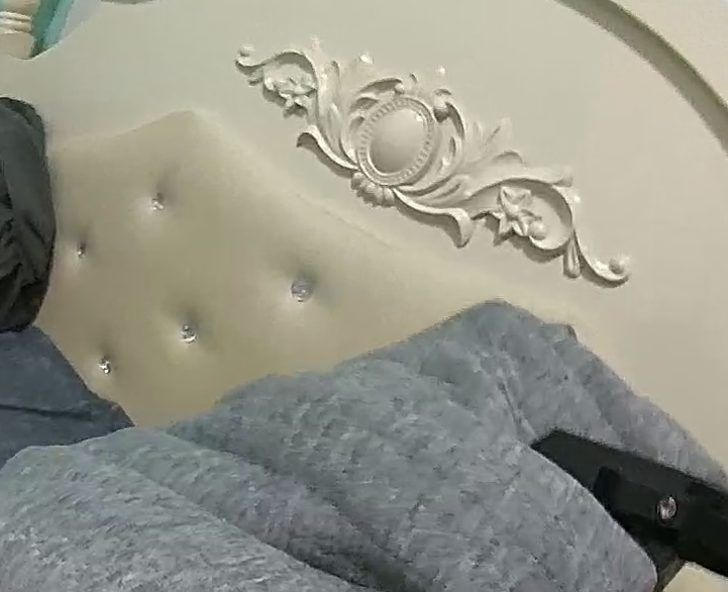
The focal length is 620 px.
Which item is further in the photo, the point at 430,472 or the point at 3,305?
the point at 3,305

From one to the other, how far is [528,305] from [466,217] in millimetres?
80

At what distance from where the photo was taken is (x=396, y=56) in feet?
1.653

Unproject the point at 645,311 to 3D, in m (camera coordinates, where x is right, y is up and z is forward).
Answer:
(0.197, 0.001, 0.410)

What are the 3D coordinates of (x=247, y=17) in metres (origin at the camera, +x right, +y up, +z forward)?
(-0.100, 0.286, 0.580)

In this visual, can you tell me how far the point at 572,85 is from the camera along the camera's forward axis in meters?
0.434

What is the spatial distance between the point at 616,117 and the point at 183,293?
0.422 meters

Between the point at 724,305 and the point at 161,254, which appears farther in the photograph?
the point at 161,254

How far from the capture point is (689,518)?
127 millimetres

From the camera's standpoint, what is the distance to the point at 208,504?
11.2 centimetres

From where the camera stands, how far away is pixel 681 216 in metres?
0.398

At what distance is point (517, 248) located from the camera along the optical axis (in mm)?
457

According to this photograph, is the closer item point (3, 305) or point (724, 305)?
point (724, 305)

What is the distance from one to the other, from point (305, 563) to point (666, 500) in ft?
0.293

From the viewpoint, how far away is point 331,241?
1.708ft

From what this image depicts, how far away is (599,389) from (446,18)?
0.408 metres

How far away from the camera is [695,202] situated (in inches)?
15.46

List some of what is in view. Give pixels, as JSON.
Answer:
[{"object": "folded grey knit garment", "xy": [245, 550]}]
